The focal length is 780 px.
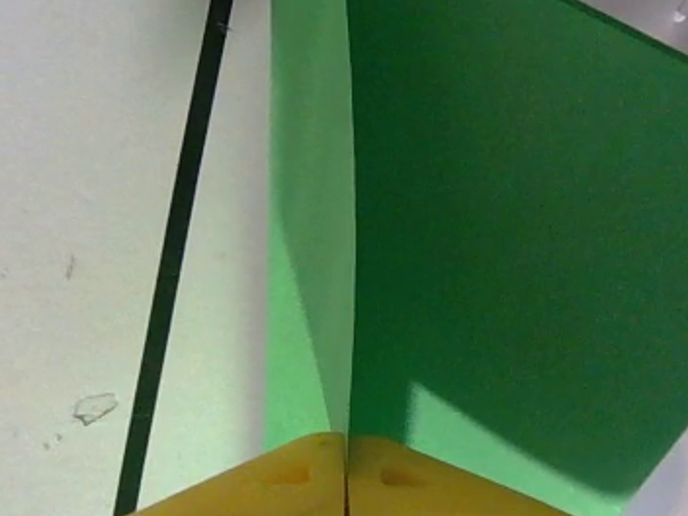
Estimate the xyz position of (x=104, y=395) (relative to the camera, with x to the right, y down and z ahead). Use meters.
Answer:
(-0.034, 0.019, 0.109)

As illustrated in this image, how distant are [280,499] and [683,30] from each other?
0.686 ft

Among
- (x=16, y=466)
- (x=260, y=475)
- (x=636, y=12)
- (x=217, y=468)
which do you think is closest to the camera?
(x=260, y=475)

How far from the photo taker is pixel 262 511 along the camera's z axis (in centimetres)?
7.4

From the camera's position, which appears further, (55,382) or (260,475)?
(55,382)

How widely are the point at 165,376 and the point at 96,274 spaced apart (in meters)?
0.021

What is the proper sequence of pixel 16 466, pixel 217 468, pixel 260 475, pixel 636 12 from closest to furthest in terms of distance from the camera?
1. pixel 260 475
2. pixel 16 466
3. pixel 217 468
4. pixel 636 12

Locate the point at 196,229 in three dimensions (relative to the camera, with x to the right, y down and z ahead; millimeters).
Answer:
(-22, -4, 114)

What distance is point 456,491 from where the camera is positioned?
78 mm

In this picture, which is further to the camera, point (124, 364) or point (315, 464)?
point (124, 364)

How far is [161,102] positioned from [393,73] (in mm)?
32

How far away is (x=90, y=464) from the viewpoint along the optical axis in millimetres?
111

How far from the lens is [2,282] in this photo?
0.094 m

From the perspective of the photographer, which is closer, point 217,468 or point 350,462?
point 350,462

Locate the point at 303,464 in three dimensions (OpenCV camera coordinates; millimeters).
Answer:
(-4, 22, 84)

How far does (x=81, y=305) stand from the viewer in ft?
0.339

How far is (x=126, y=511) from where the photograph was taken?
0.117 metres

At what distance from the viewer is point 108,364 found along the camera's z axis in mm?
109

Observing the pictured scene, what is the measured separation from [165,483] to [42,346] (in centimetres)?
3.3

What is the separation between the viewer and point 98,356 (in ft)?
0.352

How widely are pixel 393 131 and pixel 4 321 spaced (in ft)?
0.183

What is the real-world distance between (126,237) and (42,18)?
0.102 ft

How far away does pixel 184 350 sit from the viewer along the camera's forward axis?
0.388ft
